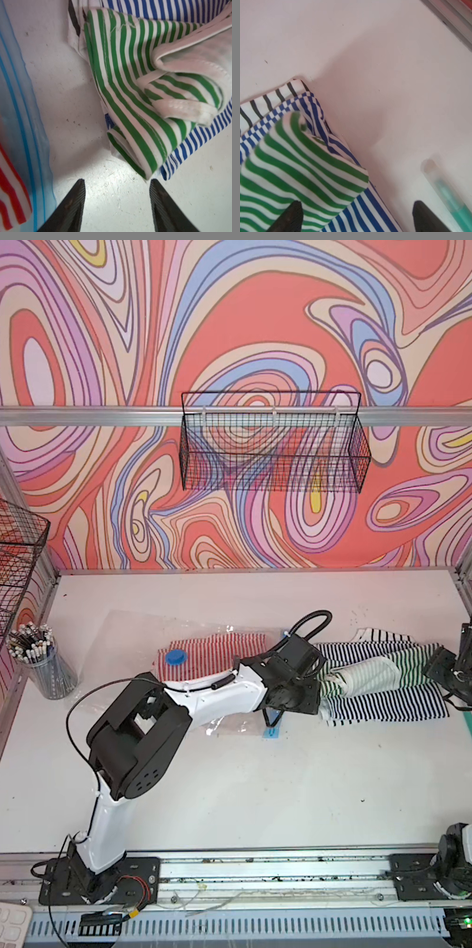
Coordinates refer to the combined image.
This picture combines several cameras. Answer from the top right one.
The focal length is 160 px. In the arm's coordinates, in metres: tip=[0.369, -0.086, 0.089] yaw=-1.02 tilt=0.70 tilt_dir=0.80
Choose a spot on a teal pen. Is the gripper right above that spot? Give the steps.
Teal pen: at (462, 213)
Going straight down, the gripper lands at: (370, 189)
Error right in the image ≈ 0.081 m
Error up in the image ≈ -0.016 m
Image right, in the arm's axes = (cos(yaw), sin(yaw)) = (cos(-1.02), sin(-1.02)) = (0.523, -0.852)
Image up, in the arm's axes = (-sin(yaw), cos(yaw)) = (0.852, 0.523)
Move = error right × image right + error up × image up = 0.081 × (0.523, -0.852) + (-0.016) × (0.852, 0.523) = (0.029, -0.077) m
New position = tip + move = (0.369, -0.086) + (0.029, -0.077) = (0.398, -0.163) m
Length of the move = √(0.029² + (-0.077)²) = 0.082 m
Lined up (within 0.02 m)? 0.082 ≥ 0.02, so no
